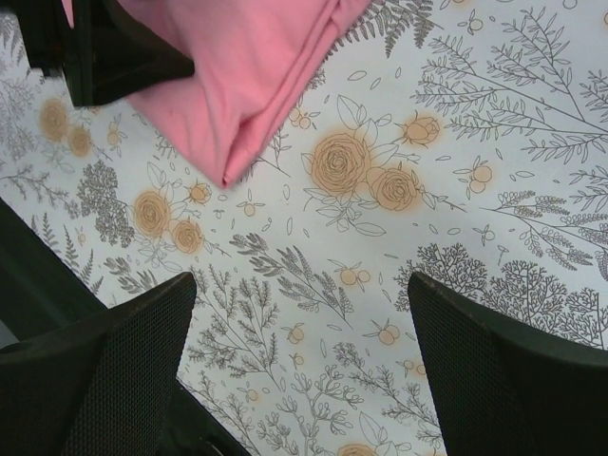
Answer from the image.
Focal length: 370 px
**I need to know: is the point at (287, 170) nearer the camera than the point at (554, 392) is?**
no

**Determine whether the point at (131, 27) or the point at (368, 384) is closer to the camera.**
Out of the point at (131, 27) and the point at (368, 384), closest to the camera is the point at (131, 27).

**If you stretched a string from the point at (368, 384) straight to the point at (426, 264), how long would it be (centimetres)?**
The Euclidean distance from the point at (368, 384) to the point at (426, 264) measures 9 cm.

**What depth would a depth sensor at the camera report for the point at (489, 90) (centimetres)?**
Relative to the camera, the point at (489, 90) sits at a depth of 21 cm.

